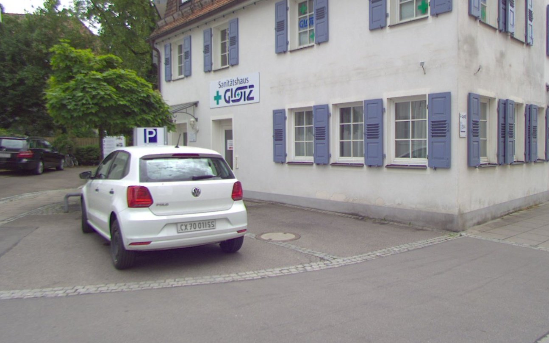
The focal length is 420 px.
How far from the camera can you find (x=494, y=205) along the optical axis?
27.4ft

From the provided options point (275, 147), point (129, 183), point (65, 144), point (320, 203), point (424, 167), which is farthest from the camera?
point (65, 144)

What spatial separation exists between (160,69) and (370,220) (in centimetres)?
1075

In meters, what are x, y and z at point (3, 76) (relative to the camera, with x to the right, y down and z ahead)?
(-15.64, -5.34, 25.48)

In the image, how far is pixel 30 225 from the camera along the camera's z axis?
25.7 feet

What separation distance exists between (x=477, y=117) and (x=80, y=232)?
726 centimetres

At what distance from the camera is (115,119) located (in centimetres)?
927

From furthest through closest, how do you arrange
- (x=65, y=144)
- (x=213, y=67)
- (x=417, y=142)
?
(x=65, y=144) > (x=213, y=67) > (x=417, y=142)

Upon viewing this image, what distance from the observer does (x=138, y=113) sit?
960 centimetres

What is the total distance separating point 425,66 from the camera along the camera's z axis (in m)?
7.66

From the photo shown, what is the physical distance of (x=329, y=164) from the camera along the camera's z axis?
9.66m

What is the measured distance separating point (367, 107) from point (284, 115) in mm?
2707

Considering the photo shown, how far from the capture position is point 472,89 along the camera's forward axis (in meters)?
7.54

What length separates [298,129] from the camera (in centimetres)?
1095

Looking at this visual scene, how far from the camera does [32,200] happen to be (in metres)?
11.0

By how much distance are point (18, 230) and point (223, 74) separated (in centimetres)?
706

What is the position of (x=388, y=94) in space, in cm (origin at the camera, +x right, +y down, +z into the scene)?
(232, -151, 836)

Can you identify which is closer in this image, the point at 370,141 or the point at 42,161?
the point at 370,141

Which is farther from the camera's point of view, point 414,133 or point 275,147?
point 275,147

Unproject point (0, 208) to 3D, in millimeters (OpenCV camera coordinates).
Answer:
(-5838, 757, 9532)

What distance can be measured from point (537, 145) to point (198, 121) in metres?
10.1

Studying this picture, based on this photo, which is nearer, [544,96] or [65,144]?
[544,96]

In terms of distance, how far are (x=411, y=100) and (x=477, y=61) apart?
1.39 m
